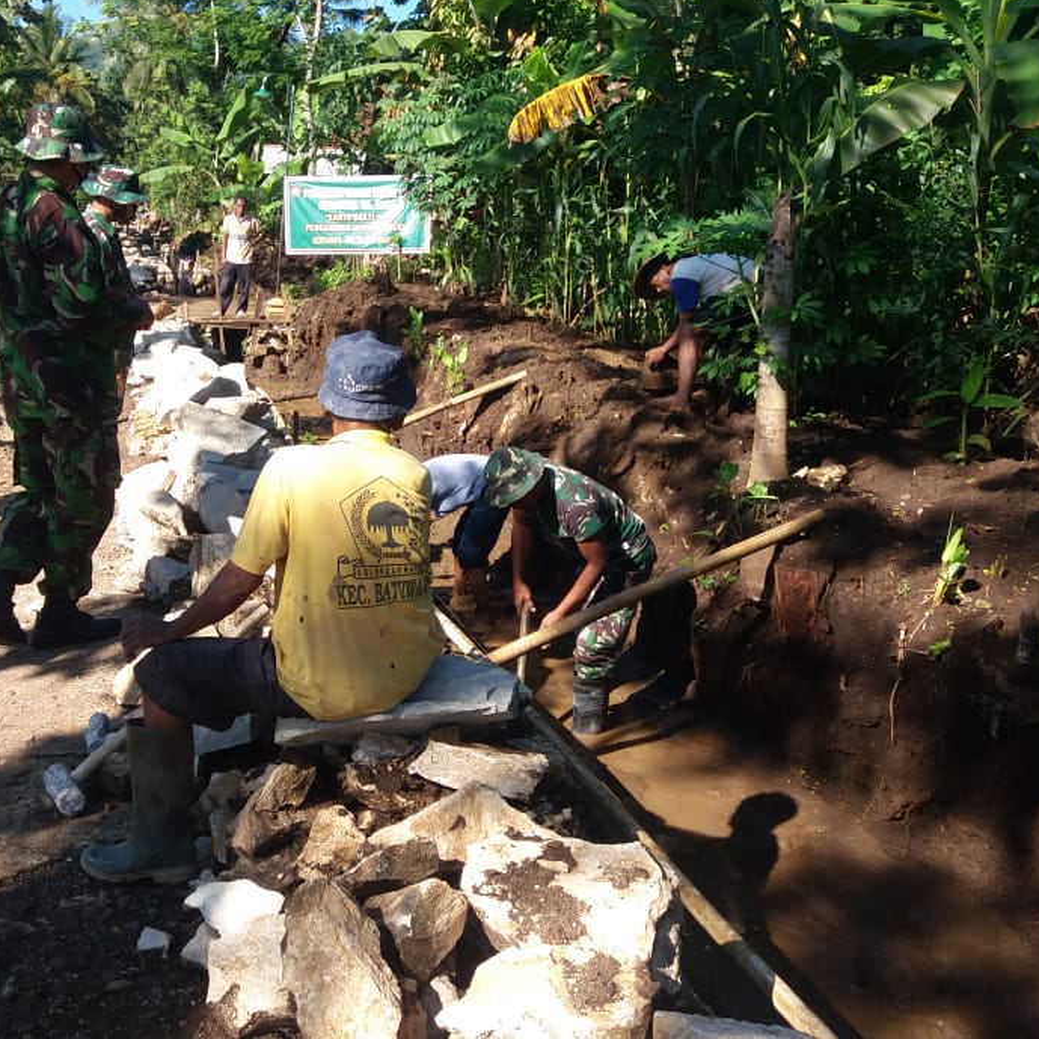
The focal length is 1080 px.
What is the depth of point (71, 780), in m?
3.10
